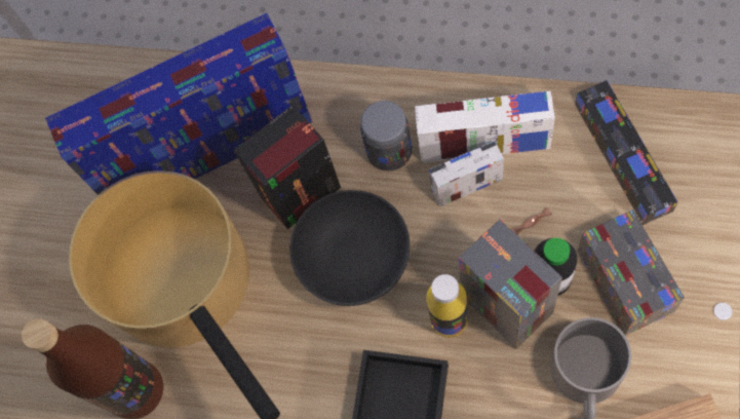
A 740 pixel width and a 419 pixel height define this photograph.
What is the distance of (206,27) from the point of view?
223.0 centimetres

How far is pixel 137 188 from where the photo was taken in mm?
1297

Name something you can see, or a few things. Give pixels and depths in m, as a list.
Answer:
- tray (399, 398): 1.249 m
- bottle (96, 368): 1.096 m
- box (508, 283): 1.126 m

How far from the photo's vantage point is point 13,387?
131.0cm

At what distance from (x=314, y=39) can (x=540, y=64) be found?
1.583 feet

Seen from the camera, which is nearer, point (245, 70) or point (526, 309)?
point (526, 309)

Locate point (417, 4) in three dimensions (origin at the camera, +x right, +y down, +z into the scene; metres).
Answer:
(0.102, -0.440, 2.195)

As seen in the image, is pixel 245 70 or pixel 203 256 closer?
pixel 245 70

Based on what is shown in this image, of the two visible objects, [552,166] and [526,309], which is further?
[552,166]

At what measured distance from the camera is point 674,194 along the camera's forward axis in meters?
1.307

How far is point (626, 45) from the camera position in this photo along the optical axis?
83.00 inches

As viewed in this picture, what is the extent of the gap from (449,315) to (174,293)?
1.237 ft

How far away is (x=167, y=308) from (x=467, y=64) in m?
1.030

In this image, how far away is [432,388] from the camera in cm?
124.9

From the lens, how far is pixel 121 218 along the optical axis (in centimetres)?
133.4

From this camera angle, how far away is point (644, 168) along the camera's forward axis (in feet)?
4.219

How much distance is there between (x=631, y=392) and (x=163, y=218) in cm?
64.4

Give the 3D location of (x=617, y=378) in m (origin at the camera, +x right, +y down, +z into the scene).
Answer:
(0.300, 0.205, 1.229)
